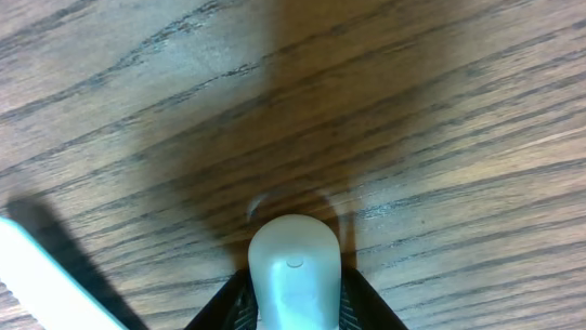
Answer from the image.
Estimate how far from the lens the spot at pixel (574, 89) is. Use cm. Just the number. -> 7.2
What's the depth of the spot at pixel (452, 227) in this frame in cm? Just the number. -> 8.7
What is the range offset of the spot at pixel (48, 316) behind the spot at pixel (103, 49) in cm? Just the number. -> 2.3
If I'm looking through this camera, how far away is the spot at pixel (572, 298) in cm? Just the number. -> 9.9
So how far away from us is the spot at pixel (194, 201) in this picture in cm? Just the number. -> 8.3
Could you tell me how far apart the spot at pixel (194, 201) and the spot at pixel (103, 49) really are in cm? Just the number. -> 3.8
